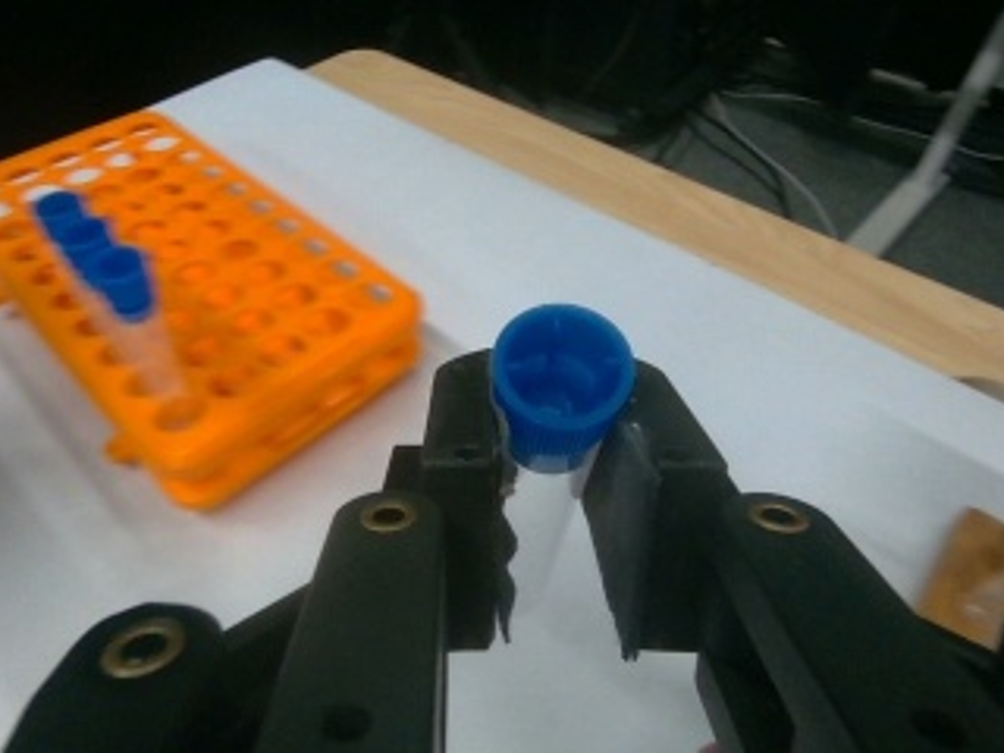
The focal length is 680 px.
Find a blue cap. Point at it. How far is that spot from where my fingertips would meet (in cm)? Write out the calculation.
Where the fingertips would meet: at (529, 415), depth ≈ 11.2 cm
Blue cap: at (563, 359), depth ≈ 9.2 cm
Forward = object depth - fingertip depth = 9.2 - 11.2 = -2.0 cm
Right of the fingertips ≈ 0.3 cm
Down from the fingertips ≈ -0.9 cm
Distance = sqrt(forward^2 + right^2 + down^2) = sqrt((-2.0)^2 + 0.3^2 + (-0.9)^2) = 2.2 cm
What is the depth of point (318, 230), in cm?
31.9
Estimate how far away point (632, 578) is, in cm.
7.9
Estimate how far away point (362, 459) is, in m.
0.292
